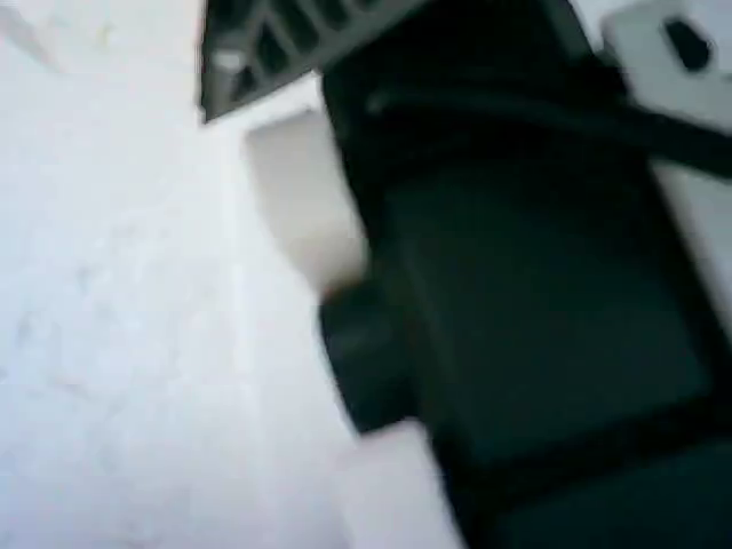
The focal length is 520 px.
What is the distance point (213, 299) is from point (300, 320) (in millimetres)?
39

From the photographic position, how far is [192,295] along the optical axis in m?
0.227

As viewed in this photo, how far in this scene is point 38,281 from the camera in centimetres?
22.7

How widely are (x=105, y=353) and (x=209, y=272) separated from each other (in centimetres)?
6.1

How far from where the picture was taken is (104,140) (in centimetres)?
21.4

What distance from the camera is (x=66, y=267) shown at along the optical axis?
226 mm

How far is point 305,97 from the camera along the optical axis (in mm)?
209

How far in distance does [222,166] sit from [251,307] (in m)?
0.061

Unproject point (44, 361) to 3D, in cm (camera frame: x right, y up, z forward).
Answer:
(-14.2, -4.3, 23.4)

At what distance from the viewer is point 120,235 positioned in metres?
0.222

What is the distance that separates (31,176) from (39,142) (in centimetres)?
1.5

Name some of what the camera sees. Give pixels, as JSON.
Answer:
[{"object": "dark motor housing", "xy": [538, 297]}]

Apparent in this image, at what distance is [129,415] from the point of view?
0.239m

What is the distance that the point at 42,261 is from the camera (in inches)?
8.87

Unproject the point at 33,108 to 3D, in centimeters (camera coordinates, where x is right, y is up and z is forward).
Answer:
(-13.2, 6.4, 21.2)
